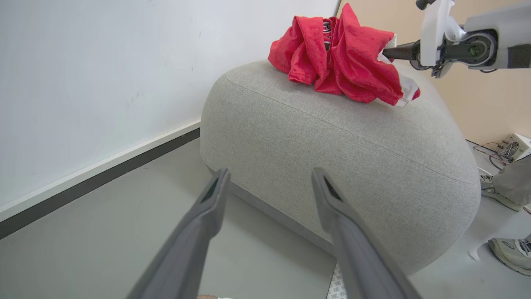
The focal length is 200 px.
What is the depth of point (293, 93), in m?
0.377
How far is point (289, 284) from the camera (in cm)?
43.1
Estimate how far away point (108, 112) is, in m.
0.460
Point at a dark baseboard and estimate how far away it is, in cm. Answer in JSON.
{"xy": [104, 175], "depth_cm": 51.2}
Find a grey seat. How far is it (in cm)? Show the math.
Position in the image: (331, 158)
Edge pixels: (203, 111), (480, 190)
Size in the image = √((480 − 203)² + (190 − 111)²) = 288 px
Actual size ≈ 52.0 cm
Depth = focal length × actual size / size in the image = 200 × 52.0 / 288 = 36.1 cm
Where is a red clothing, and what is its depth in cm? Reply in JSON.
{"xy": [344, 58], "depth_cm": 33.6}
